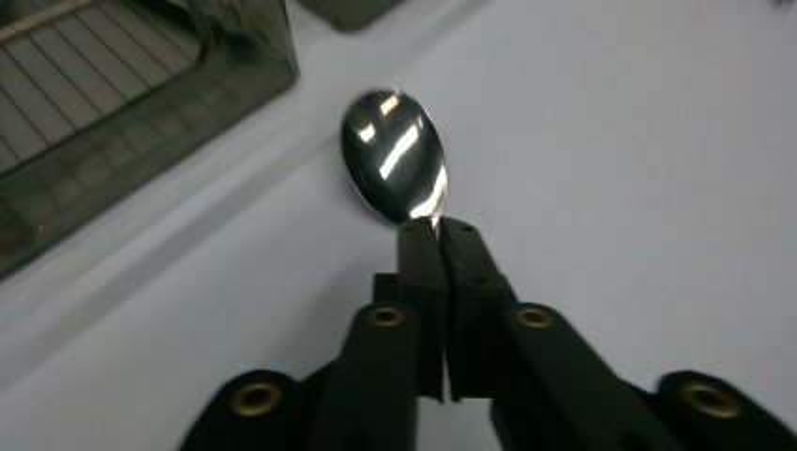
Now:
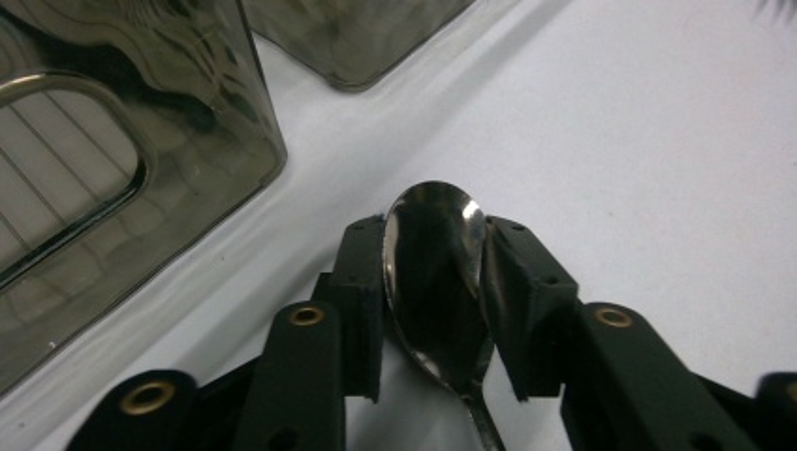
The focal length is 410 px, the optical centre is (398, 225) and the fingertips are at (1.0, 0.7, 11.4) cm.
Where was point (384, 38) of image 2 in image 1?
out of view
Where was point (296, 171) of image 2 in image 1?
[305, 84]
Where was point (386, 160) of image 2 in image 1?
[372, 80]
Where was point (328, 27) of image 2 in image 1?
out of view
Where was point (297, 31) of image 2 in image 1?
out of view
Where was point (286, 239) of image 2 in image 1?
[297, 129]
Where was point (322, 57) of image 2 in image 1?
[327, 4]
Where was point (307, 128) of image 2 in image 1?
[314, 57]
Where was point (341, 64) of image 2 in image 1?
[341, 11]
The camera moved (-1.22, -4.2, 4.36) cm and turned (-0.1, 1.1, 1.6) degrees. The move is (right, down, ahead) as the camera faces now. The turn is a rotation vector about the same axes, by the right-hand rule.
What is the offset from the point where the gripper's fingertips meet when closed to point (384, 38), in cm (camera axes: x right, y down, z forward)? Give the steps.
In image 1: out of view, so can't triangulate
Depth ~ 13.3 cm
Right of the camera = (x - centre x) * depth / focal length = (384 - 398) * 13.3 / 410 = -0.5 cm
Down from the camera = (y - centre y) * depth / focal length = (38 - 225) * 13.3 / 410 = -6.1 cm
Offset = (right, down, depth) - fingertips = (-0.5, -6.1, 13.3) - (1.0, 0.7, 11.4) = (-1.5, -6.8, 1.9) cm
Would closing now pinch that exact spot? no
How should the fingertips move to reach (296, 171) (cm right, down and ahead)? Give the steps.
In image 1: (305, 84)
Lens distortion: small
Corrected for the turn = (305, 84) rotated by (0.1, -1.1, -1.6) degrees = (293, 85)
Parallax in y = 85 - 171 = -86 px
Pixels from centre = 85 - 225 = -140 px
Depth = (focal length * move down - pixels from centre * move ahead) / parallax = (410 * (-4.2) - (-140) * 4.36) / (-86) = (-1722 - (-610.4)) / (-86) = -1111.6 / (-86) = 12.9 cm
Right of the camera = (x - centre x) * depth / focal length = (296 - 398) * 12.9 / 410 = -3.2 cm
Down from the camera = (y - centre y) * depth / focal length = (171 - 225) * 12.9 / 410 = -1.7 cm
Offset = (right, down, depth) - fingertips = (-3.2, -1.7, 12.9) - (1.0, 0.7, 11.4) = (-4.2, -2.4, 1.5) cm
Would closing now pinch that exact spot? no
